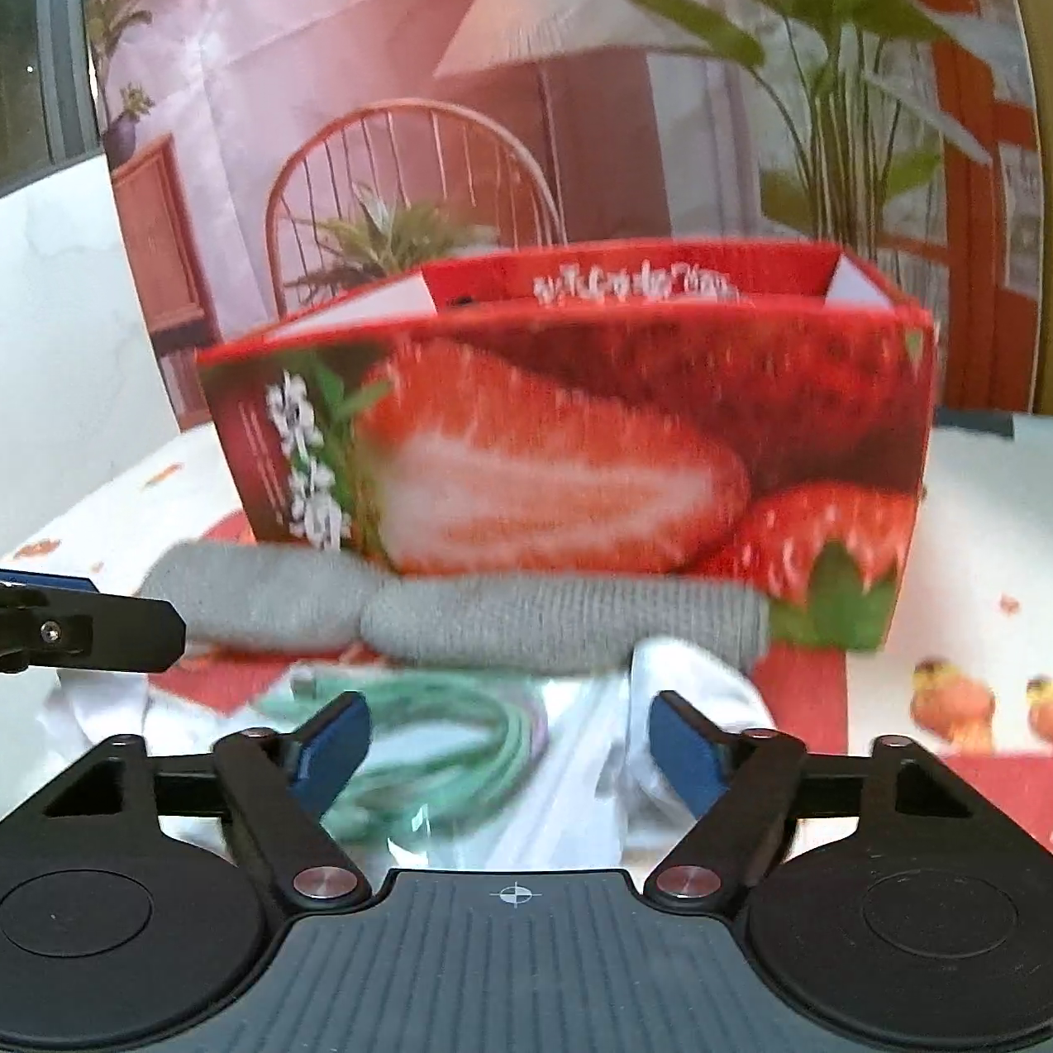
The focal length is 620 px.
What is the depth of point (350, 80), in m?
0.550
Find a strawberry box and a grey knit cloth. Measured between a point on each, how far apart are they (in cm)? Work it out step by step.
Strawberry box: at (723, 409), depth ≈ 18.5 cm
Grey knit cloth: at (548, 626), depth ≈ 20.8 cm
Offset in the image plane ≈ 8.9 cm
Depth offset = 20.8 - 18.5 = 2.3 cm
Total distance = √(offset in the image plane² + depth offset²) = √(8.9² + 2.3²) = 9.2 cm
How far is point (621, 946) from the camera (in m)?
0.047
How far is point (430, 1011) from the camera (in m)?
0.039
